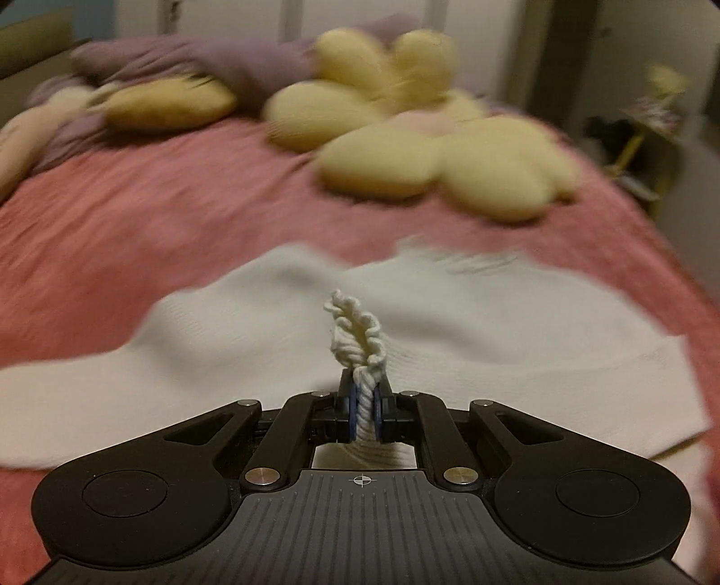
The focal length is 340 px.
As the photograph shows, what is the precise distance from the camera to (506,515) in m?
0.047

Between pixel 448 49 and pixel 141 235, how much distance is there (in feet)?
2.006

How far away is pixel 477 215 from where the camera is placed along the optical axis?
37.1cm

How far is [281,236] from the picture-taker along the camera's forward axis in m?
0.315

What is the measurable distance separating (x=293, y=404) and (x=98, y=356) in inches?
8.61

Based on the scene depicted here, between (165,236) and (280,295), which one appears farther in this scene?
(165,236)

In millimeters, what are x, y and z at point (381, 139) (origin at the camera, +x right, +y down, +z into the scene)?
(24, -188, 371)

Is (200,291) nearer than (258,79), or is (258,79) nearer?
(200,291)

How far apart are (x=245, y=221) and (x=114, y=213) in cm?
18.6

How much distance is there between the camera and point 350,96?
464 millimetres

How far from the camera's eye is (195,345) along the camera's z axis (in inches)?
7.78

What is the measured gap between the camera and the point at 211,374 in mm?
191

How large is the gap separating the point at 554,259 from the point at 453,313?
173 millimetres

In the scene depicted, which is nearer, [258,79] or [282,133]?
[282,133]

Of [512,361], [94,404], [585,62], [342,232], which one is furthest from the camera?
[585,62]

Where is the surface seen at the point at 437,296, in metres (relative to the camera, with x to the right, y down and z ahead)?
(0.059, -0.001, 0.258)

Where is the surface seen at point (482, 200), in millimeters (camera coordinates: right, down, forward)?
(139, -112, 359)

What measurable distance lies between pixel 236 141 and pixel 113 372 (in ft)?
1.411

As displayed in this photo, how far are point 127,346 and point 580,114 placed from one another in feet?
10.715

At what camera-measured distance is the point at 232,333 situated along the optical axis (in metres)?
0.211

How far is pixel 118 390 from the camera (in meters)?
0.179

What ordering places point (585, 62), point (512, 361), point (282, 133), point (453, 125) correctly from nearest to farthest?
point (512, 361)
point (282, 133)
point (453, 125)
point (585, 62)

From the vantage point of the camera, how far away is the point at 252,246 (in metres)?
0.303
